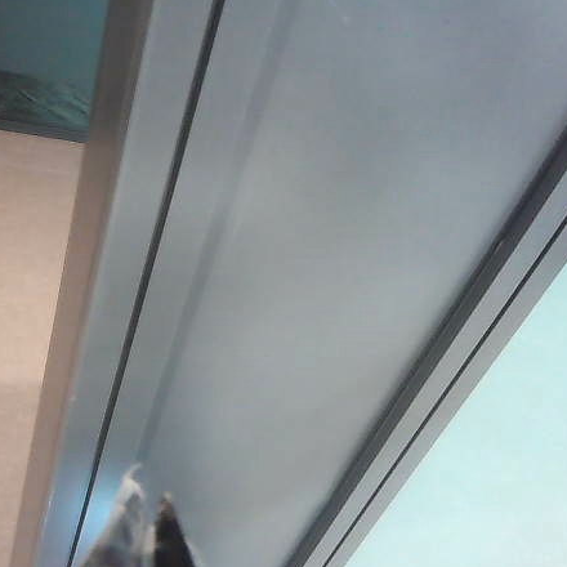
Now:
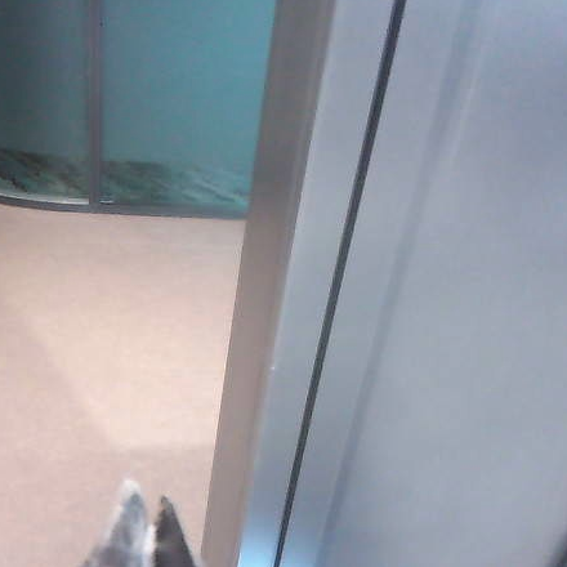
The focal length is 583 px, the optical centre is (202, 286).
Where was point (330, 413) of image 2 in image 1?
[126, 428]
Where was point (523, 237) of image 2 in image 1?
[293, 297]
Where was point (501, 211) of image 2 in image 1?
[276, 279]
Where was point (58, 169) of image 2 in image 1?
out of view
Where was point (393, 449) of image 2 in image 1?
[181, 450]
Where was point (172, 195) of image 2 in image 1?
[38, 109]
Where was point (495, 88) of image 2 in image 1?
[273, 189]
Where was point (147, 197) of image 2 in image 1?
[11, 110]
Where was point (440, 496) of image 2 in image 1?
[219, 482]
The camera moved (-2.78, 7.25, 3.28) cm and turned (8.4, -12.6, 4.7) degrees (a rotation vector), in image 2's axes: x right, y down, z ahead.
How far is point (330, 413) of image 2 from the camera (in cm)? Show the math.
Same point in image 1: (126, 428)
Lens distortion: small
Without the rotation = (126, 428) rotated by (-8.4, 12.6, -4.7) degrees = (270, 523)
Disparity in y = 523 − 413 = 110 px
Pixels from centre = 523 − 286 = 237 px
Depth = (focal length × move down − pixels from centre × move ahead) ÷ disparity = (583 × 7.25 − 237 × 3.28) ÷ 110 = (4226.75 − 777.36) ÷ 110 = 3449.39 ÷ 110 = 31.4 cm
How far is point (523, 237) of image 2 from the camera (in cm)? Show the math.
Same point in image 1: (293, 297)
Lens distortion: small
Without the rotation = (293, 297) rotated by (-8.4, 12.6, -4.7) degrees = (438, 373)
Disparity in y = 373 − 237 = 136 px
Pixels from centre = 373 − 286 = 87 px
Depth = (focal length × move down − pixels from centre × move ahead) ÷ disparity = (583 × 7.25 − 87 × 3.28) ÷ 136 = (4226.75 − 285.36) ÷ 136 = 3941.39 ÷ 136 = 29.0 cm
